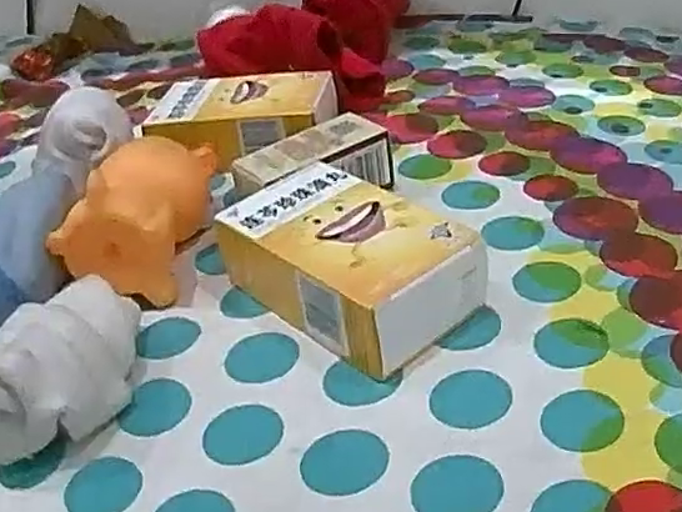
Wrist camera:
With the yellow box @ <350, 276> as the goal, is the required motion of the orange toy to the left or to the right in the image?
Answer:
right
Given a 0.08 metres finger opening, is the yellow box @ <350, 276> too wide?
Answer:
no
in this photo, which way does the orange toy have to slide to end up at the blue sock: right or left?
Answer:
left
